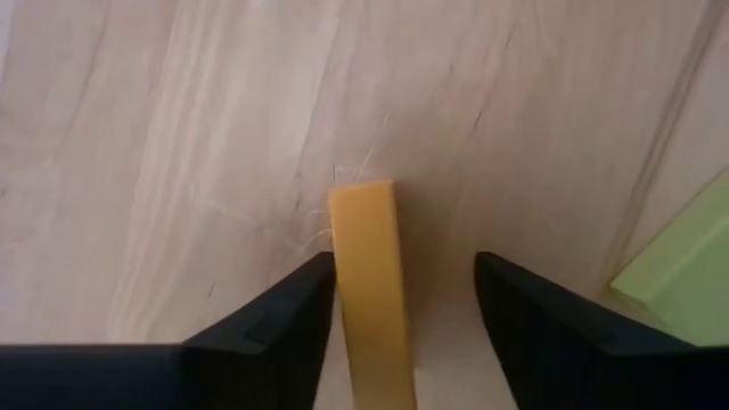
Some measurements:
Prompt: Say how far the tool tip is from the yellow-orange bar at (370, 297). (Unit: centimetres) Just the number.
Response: 2.7

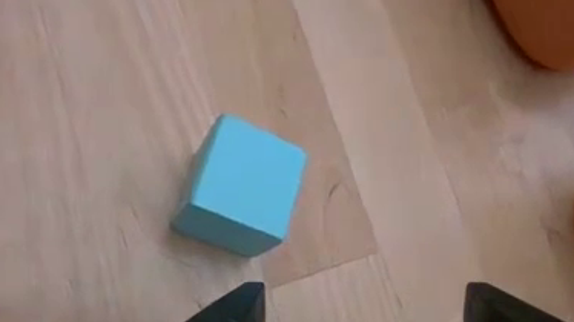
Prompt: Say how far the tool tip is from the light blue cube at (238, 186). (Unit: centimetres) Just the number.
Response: 5.3

